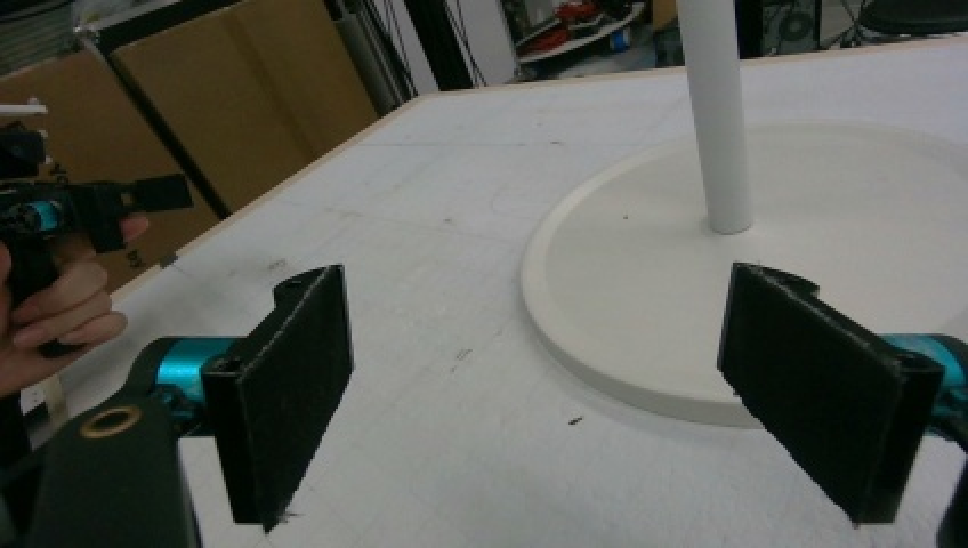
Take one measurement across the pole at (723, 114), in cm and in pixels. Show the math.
True span ≈ 1.9 cm
Edge pixels: (694, 118), (743, 113)
Span in the image = sqrt((743 - 694)^2 + (118 - 113)^2) = 49 px
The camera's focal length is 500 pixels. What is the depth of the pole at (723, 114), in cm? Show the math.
Distance = focal length * true span / span in the image = 500 * 1.9 / 49 = 19.4 cm
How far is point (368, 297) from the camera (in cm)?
31.8
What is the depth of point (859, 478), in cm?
6.7
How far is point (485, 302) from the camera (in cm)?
27.0
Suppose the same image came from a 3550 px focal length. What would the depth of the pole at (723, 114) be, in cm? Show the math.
Distance = focal length * true span / span in the image = 3550 * 1.9 / 49 = 137.7 cm
